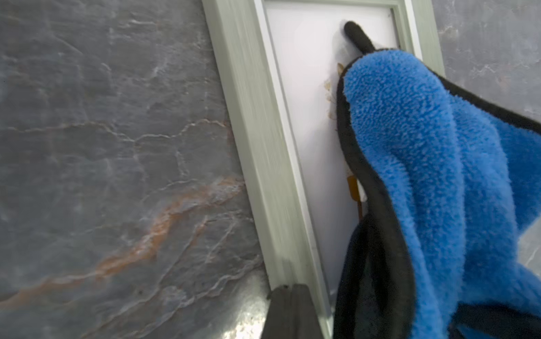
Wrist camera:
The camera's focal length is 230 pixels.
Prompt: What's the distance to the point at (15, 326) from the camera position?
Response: About 3.2in

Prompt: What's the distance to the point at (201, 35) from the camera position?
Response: About 4.2in

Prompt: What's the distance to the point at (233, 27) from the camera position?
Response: About 4.2in

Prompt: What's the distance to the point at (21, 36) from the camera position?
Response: About 3.4in

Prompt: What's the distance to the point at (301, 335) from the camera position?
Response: About 2.7in

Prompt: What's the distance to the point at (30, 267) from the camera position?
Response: About 3.3in

